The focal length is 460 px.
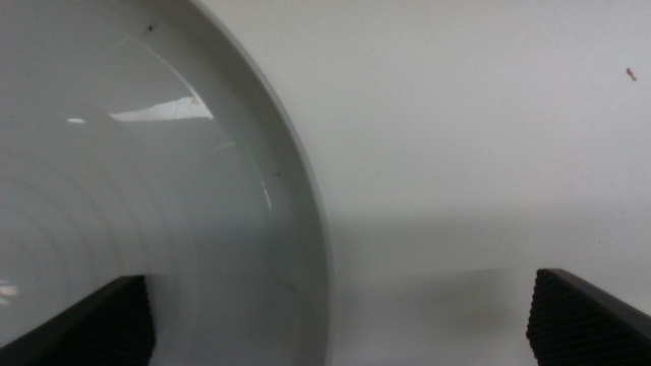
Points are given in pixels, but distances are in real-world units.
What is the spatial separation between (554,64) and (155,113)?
4.28 inches

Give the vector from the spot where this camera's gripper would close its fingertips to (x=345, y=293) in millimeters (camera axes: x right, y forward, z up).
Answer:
(0, 7, 3)

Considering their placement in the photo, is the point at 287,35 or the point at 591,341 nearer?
the point at 591,341

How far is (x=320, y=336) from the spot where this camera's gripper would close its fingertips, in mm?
12

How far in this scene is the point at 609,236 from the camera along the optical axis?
0.130 m

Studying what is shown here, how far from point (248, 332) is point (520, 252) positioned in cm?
7.8

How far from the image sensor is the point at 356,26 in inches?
4.89

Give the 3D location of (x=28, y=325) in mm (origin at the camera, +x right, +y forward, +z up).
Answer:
(-76, 120, -37)

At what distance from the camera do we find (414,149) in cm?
12.6

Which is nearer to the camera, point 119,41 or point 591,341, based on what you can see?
point 591,341

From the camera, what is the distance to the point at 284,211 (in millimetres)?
121

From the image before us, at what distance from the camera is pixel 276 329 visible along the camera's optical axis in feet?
0.406

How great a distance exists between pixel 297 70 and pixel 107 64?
0.048 m

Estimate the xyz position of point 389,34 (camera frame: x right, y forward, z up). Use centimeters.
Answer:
(1.9, 12.5, 4.1)

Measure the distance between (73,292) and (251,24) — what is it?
3.31 inches

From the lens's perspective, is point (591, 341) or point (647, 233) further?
point (647, 233)

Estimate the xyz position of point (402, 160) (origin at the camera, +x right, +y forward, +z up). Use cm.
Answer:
(2.3, 12.6, 0.7)

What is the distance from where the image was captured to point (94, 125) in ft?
0.390

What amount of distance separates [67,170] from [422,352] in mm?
106

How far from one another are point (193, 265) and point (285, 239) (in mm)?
25

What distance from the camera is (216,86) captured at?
0.382 feet

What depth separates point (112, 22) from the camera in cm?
11.4

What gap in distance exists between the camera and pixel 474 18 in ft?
0.415

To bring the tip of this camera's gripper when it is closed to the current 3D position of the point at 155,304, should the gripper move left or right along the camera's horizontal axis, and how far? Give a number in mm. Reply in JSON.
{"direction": "left", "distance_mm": 50}
